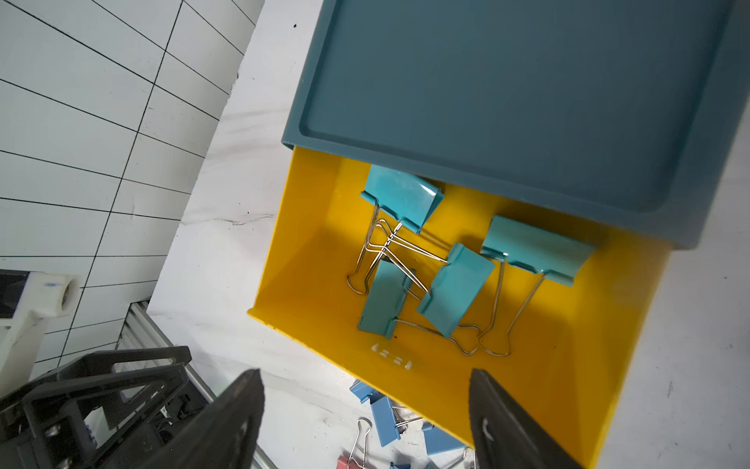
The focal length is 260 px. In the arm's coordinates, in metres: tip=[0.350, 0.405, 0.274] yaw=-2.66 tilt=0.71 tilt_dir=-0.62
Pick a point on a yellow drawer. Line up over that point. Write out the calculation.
Yellow drawer: pixel (308, 228)
Spot straight below the gripper: (419, 332)
Gap right in the picture ≈ -0.077 m
Gap up in the picture ≈ 0.071 m
Picture right, in the arm's axes = (cos(yaw), sin(yaw)) = (cos(-2.66), sin(-2.66)) = (-0.886, -0.463)
Picture up, in the arm's axes = (-sin(yaw), cos(yaw)) = (0.463, -0.886)
Move = gap right · picture right + gap up · picture up = -0.077 · (-0.886, -0.463) + 0.071 · (0.463, -0.886) = (0.101, -0.027) m
Goal = tip + move = (0.350, 0.405) + (0.101, -0.027) = (0.451, 0.378) m
Distance to move = √(0.101² + (-0.027)²) = 0.105 m
Already lined up (within 0.02 m)? 0.105 ≥ 0.02, so no
